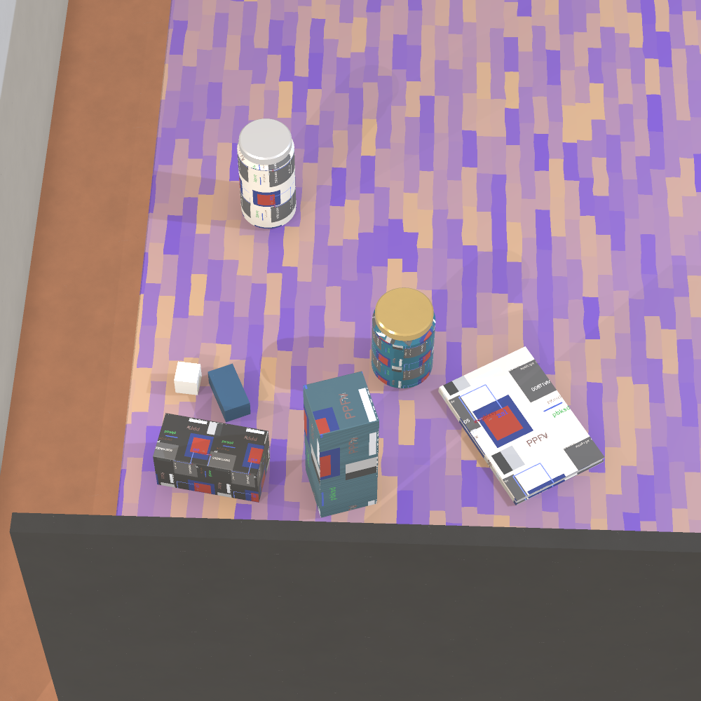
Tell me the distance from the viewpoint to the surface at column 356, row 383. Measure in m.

2.39

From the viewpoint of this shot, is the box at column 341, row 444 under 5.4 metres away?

Yes

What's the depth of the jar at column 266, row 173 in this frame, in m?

2.65

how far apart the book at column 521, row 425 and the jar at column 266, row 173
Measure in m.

0.46

